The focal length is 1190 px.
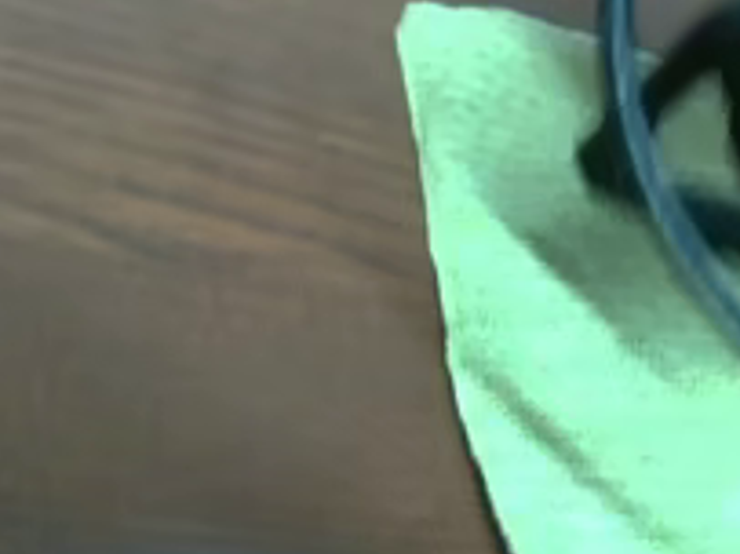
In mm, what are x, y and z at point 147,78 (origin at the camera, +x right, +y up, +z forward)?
(-62, 57, 362)

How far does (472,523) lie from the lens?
0.965ft

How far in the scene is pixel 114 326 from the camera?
0.988ft

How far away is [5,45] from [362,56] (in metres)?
0.11

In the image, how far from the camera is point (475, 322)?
1.114ft

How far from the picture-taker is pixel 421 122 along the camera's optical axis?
389 millimetres

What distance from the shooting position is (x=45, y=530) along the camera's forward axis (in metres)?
0.26

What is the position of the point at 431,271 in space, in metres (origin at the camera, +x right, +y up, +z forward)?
(0.019, 0.001, 0.347)

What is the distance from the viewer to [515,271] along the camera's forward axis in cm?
35.8

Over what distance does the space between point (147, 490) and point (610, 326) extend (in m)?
0.15

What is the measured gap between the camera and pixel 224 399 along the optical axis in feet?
0.97

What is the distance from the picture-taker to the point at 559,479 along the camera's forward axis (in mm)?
311

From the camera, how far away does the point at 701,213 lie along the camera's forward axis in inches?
9.84

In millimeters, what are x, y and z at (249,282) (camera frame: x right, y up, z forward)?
(-30, -2, 323)

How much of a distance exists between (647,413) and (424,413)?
0.07m
